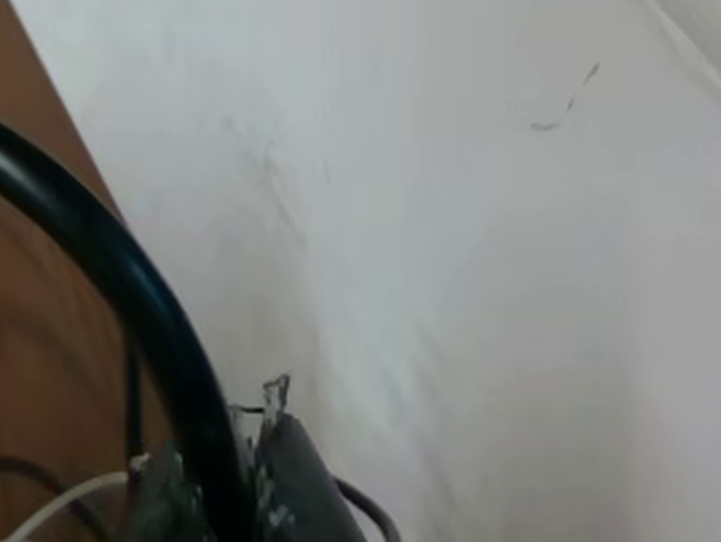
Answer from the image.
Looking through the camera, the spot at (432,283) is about 39.1 centimeters away.
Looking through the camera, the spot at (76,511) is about 46.4 centimeters away.
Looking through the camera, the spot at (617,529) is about 36.2 centimeters away.
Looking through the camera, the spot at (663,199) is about 30.8 centimeters away.
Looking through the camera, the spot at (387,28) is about 36.8 centimeters away.
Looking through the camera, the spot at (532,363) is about 36.7 centimeters away.
